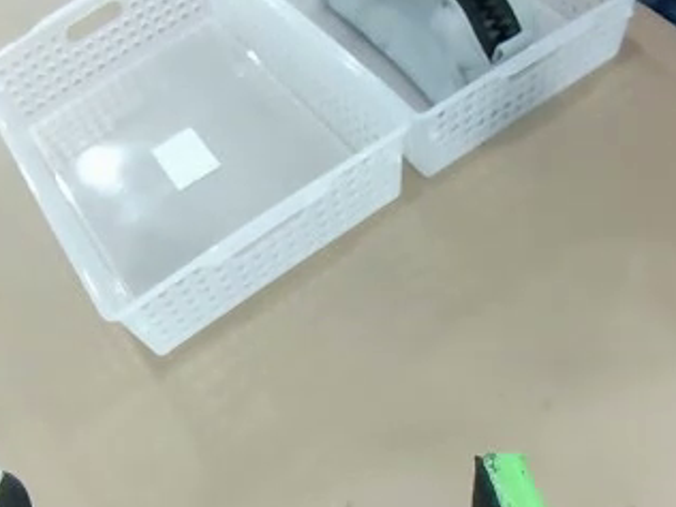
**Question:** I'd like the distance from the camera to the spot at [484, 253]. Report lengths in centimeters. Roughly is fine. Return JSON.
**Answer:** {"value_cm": 51}

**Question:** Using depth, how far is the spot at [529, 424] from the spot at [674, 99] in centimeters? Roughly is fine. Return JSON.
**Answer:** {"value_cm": 27}

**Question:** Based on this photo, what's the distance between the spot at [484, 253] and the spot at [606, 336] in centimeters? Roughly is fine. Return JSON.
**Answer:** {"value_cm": 10}

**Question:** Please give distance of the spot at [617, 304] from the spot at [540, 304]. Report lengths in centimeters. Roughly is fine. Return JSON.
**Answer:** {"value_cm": 5}

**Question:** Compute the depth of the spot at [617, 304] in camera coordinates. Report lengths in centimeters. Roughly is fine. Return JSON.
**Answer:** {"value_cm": 46}

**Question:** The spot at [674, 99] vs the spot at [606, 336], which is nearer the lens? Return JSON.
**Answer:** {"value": "spot at [606, 336]"}

